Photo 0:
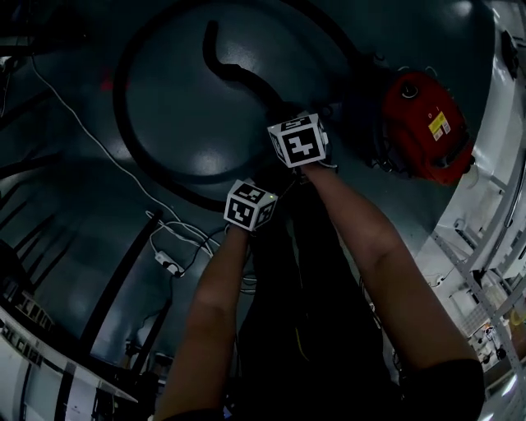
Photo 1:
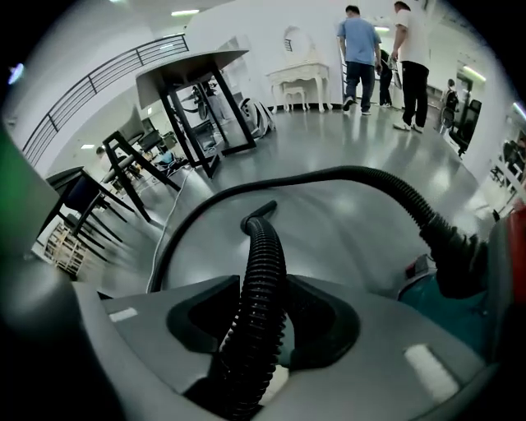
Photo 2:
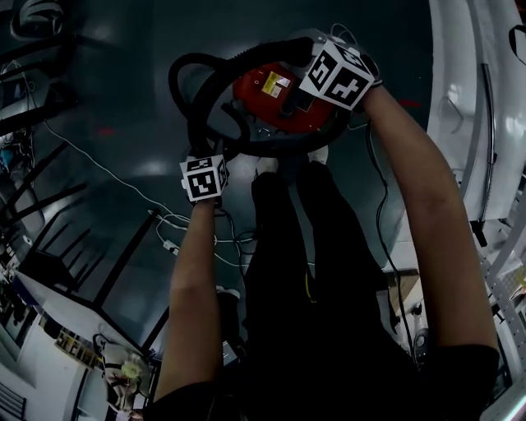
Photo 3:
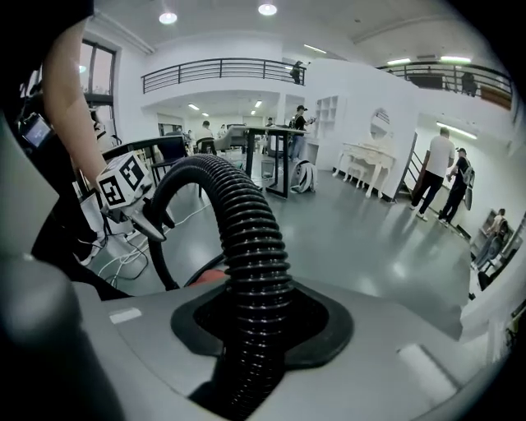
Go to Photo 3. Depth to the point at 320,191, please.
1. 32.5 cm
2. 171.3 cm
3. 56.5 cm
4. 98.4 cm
2. 171.3 cm
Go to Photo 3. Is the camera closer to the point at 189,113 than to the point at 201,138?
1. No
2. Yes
1. No
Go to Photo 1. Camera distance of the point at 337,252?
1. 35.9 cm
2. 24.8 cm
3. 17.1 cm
1. 35.9 cm
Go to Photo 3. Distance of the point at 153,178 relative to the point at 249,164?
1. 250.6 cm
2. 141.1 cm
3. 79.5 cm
2. 141.1 cm
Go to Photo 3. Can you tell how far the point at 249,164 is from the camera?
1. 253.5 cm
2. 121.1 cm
2. 121.1 cm
